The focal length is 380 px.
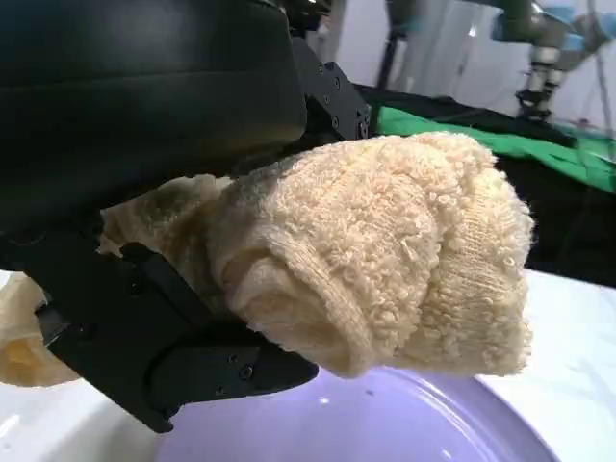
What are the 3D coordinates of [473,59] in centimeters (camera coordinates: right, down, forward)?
(67.9, -74.0, 159.7)

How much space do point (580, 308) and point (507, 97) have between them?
1478mm

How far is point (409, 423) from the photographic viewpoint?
0.222 m

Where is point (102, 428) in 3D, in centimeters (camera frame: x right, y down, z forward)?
(-11.1, 10.4, 19.7)

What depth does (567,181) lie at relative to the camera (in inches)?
26.51

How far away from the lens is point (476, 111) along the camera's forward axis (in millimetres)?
1065

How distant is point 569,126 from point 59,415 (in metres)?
1.532

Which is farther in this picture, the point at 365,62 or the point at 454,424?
the point at 365,62

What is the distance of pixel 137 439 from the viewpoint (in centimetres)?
19.4

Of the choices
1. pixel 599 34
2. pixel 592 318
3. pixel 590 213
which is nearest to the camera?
pixel 592 318

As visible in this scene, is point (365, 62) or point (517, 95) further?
point (365, 62)

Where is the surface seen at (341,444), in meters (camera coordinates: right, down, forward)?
(0.015, 0.115, 0.203)

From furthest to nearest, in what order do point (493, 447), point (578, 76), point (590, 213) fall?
point (578, 76) > point (590, 213) > point (493, 447)

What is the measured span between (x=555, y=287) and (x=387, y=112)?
52.9 centimetres

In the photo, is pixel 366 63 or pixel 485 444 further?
pixel 366 63

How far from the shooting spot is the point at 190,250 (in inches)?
3.67

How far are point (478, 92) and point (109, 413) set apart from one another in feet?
5.888

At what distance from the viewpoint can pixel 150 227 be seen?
94 millimetres

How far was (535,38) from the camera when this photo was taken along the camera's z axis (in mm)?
947

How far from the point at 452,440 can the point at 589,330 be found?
22.7cm

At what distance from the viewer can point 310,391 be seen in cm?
23.2

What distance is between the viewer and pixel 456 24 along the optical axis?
1.559 meters
